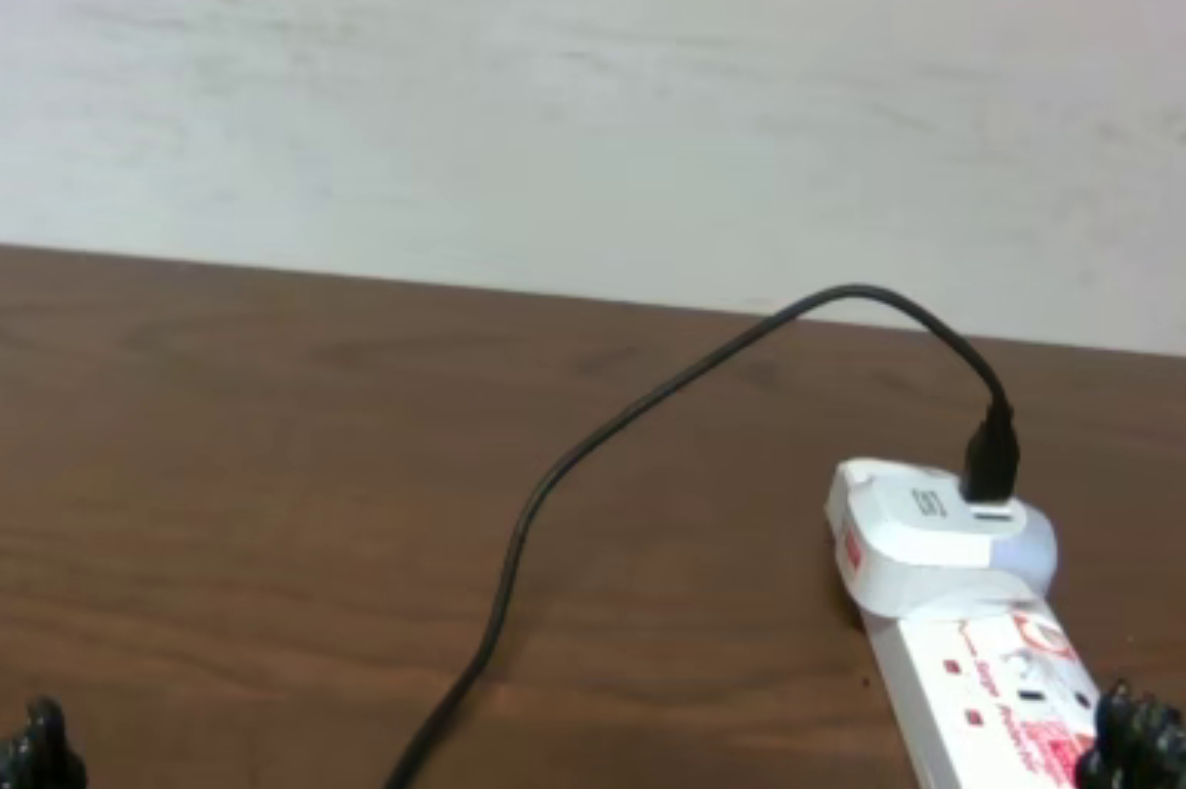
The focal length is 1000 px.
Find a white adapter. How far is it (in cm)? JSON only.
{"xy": [941, 560], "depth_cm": 33.1}
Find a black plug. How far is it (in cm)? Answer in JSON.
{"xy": [990, 446], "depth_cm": 33.9}
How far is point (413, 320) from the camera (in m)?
0.57
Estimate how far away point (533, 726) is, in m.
0.32
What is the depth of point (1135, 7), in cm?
52.3
